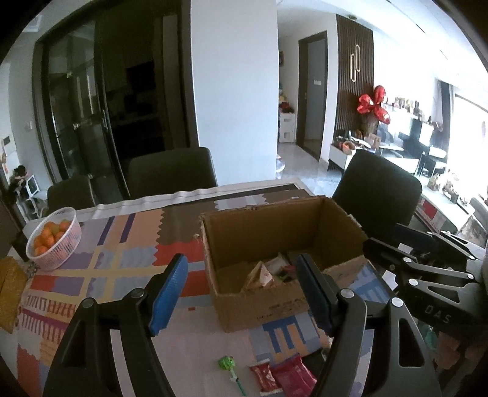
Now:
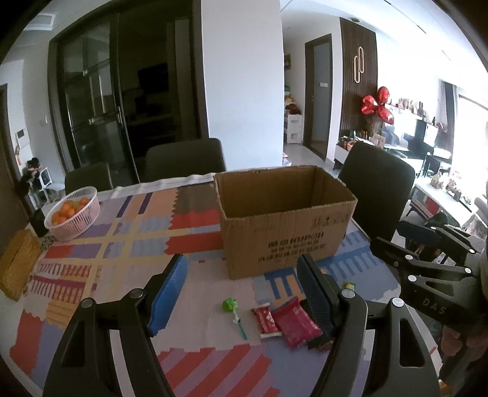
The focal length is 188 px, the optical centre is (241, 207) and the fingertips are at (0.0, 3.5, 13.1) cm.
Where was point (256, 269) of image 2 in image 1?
[253, 319]
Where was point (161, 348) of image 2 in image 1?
out of view
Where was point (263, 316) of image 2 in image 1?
[263, 375]
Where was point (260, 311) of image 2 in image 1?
[258, 370]
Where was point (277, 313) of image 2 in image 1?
[277, 369]
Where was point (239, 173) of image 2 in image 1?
[233, 211]
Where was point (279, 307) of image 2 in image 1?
[280, 363]
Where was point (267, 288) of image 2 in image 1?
[266, 341]
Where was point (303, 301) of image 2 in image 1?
[306, 356]
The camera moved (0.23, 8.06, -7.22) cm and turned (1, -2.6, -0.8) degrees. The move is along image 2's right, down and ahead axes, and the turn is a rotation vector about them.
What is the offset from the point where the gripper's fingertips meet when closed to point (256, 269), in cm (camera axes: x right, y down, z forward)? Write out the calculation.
In image 1: (253, 319)
Lens distortion: too large to triangulate
Estimated depth ≈ 32.8 cm
Right of the camera ≈ 2.6 cm
Down from the camera ≈ 11.2 cm
From the fingertips = (right, down, depth) - fingertips = (2.6, 11.2, 32.8) - (0.0, 3.5, 13.1) = (2.6, 7.7, 19.7) cm
If I closed now, would that point be between the fingertips? no
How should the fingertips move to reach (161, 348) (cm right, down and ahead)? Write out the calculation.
In image 1: out of view, so can't triangulate
Estimated depth ≈ 22.1 cm
Right of the camera ≈ -13.1 cm
Down from the camera ≈ 22.8 cm
From the fingertips = (right, down, depth) - fingertips = (-13.1, 22.8, 22.1) - (0.0, 3.5, 13.1) = (-13.1, 19.3, 9.0) cm
If I closed now, would that point be between the fingertips? no
